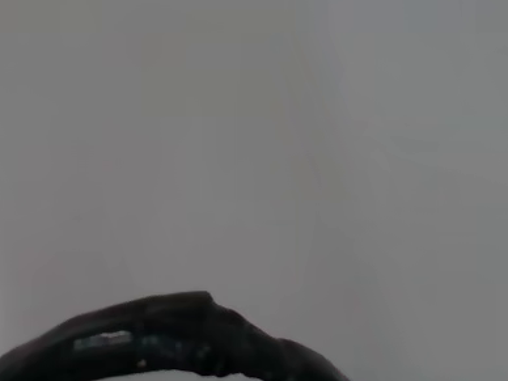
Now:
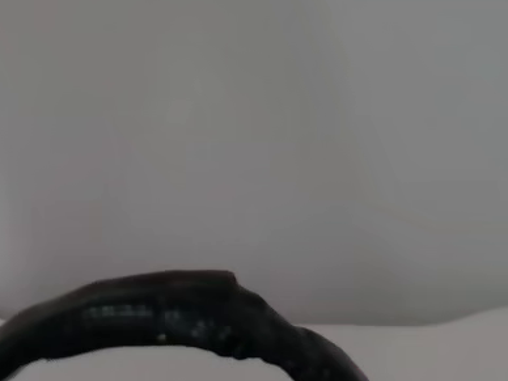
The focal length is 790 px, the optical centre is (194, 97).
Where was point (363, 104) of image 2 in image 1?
[380, 209]
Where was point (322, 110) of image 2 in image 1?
[334, 214]
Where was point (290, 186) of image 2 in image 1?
[299, 299]
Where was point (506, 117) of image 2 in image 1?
out of view
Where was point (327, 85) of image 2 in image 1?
[340, 186]
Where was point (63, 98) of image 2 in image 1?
[58, 189]
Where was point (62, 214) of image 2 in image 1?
[55, 315]
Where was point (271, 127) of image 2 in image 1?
[278, 231]
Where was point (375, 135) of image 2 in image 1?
[394, 245]
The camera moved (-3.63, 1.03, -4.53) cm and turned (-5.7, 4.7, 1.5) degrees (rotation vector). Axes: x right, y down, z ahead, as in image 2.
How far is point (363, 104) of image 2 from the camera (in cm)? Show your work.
Same point in image 1: (380, 209)
Lens distortion: small
Without the rotation = (380, 209) rotated by (5.7, -4.7, -1.5) degrees = (313, 125)
Shift in x = 313 - 363 = -50 px
Pixels from centre = 313 - 194 = 119 px
Depth = (focal length × move right - pixels from centre × move ahead) / shift = (790 × (-3.63) - 119 × (-4.53)) / (-50) = (-2867.7 - (-539.07)) / (-50) = -2328.63 / (-50) = 46.6 cm
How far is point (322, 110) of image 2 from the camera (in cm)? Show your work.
Same point in image 1: (334, 214)
Lens distortion: small
Without the rotation = (334, 214) rotated by (5.7, -4.7, -1.5) degrees = (269, 131)
Shift in x = 269 - 322 = -53 px
Pixels from centre = 269 - 194 = 75 px
Depth = (focal length × move right - pixels from centre × move ahead) / shift = (790 × (-3.63) - 75 × (-4.53)) / (-53) = (-2867.7 - (-339.75)) / (-53) = -2527.95 / (-53) = 47.7 cm
